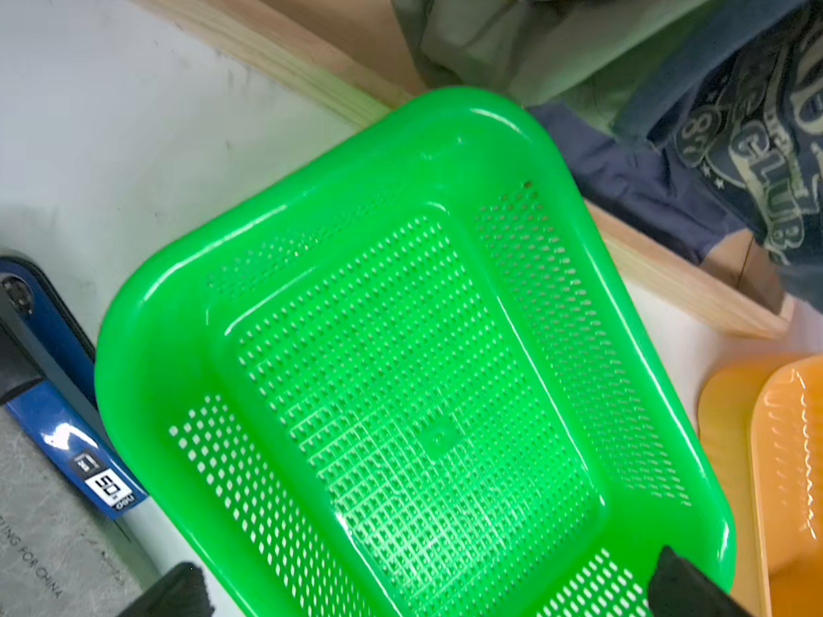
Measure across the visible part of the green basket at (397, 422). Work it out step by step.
True size ≈ 26.2 cm
Opposite edges: (227, 589), (648, 339)
Size in pixels = sqrt((648 - 227)^2 + (589 - 339)^2) = 490 px
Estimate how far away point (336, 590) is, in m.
0.289
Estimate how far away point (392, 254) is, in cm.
33.3
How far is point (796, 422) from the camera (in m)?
0.461
